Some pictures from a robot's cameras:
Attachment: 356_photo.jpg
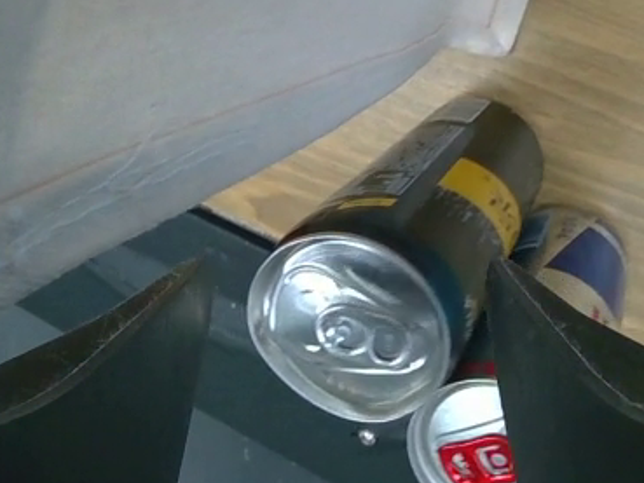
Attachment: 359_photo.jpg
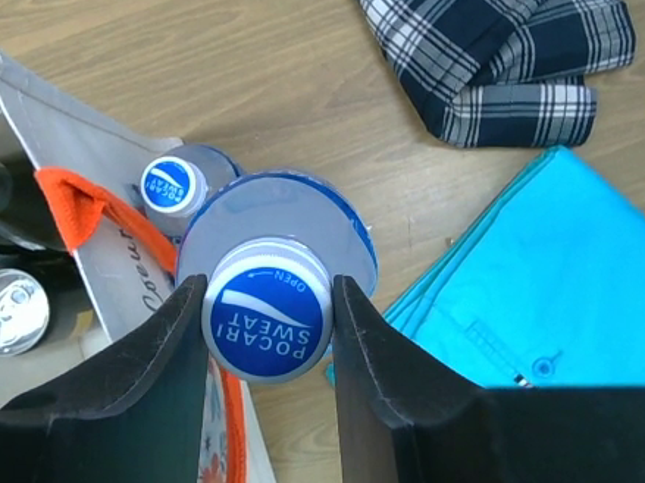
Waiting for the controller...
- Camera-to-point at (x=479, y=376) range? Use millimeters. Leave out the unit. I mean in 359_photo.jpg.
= 465
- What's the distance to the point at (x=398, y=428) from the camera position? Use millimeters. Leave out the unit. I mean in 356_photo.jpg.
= 371
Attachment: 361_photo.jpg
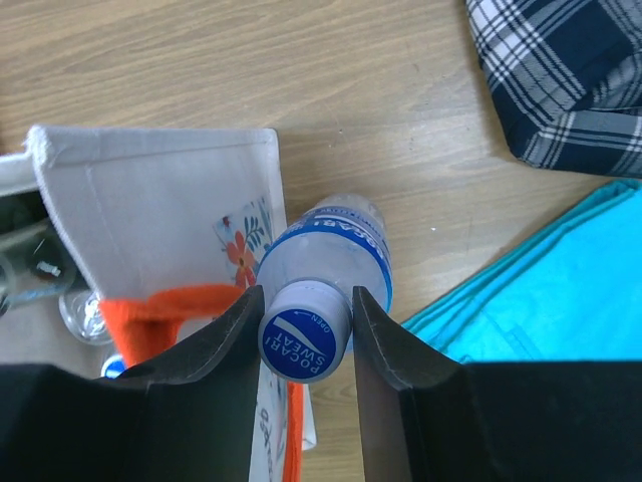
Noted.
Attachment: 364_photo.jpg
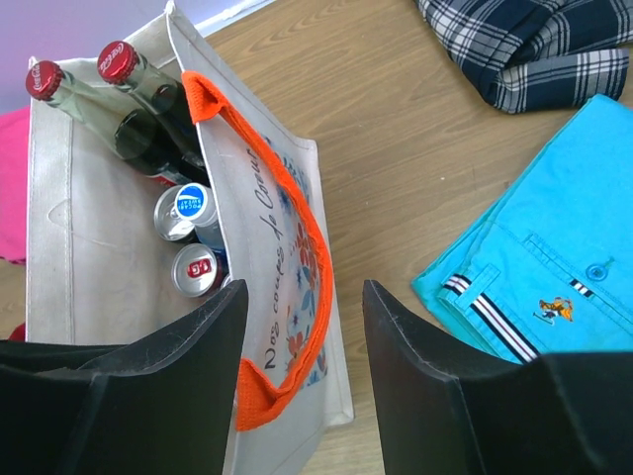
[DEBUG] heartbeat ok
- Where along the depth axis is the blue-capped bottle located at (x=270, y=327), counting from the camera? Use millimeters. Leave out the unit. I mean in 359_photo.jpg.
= 131
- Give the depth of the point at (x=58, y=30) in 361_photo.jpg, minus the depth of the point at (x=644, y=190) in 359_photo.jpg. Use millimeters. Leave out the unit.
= -107
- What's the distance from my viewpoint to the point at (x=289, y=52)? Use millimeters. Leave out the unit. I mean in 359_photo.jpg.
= 501
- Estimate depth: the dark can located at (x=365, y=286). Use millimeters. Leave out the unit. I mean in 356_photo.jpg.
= 169
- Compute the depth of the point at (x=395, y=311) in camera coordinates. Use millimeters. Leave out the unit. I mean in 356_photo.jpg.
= 169
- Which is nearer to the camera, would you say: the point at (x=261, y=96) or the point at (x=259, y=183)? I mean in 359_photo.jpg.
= point at (x=259, y=183)
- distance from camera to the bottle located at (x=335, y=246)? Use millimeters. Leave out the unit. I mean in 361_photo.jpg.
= 171
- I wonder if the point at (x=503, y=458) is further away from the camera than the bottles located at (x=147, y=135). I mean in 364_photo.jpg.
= Nope
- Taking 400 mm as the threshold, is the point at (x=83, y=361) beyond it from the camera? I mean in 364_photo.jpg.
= Nope
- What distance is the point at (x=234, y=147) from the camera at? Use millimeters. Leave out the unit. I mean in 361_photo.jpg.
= 309
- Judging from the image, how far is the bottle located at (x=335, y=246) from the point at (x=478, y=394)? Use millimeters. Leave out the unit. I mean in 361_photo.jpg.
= 136
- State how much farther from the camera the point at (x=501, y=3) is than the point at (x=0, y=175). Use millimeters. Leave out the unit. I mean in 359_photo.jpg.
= 190
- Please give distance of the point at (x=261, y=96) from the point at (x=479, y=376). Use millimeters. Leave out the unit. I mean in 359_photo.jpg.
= 296
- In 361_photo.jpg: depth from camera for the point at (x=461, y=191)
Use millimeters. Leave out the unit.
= 361
